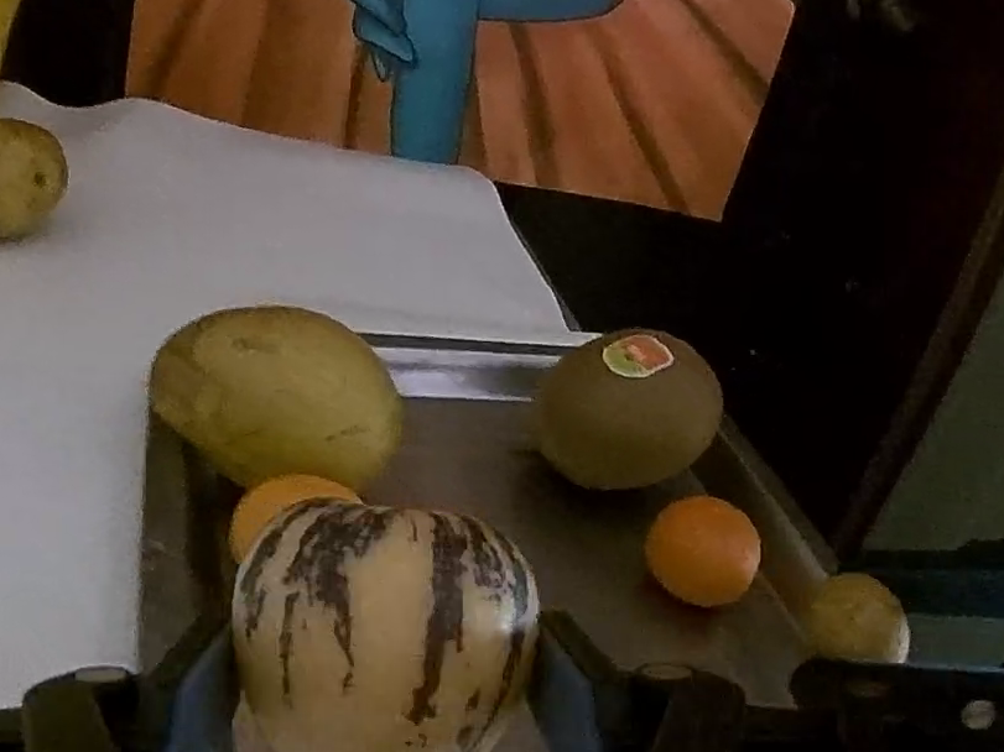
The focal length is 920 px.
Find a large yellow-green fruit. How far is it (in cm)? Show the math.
Position in the image: (279, 393)
Endpoints: (149, 394), (401, 400)
Span in the image = √((401 − 149)² + (400 − 394)²) = 252 px
Real span ≈ 7.0 cm
Depth = focal length × real span ÷ span in the image = 920 × 7.0 ÷ 252 = 25.6 cm
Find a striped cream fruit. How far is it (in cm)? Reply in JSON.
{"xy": [383, 654], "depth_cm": 12.9}
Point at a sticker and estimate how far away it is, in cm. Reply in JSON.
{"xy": [639, 355], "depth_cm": 27.6}
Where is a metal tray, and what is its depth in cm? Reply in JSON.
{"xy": [759, 479], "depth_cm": 29.4}
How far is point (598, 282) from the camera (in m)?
0.919
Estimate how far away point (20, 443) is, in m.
0.265
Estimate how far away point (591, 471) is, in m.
0.282
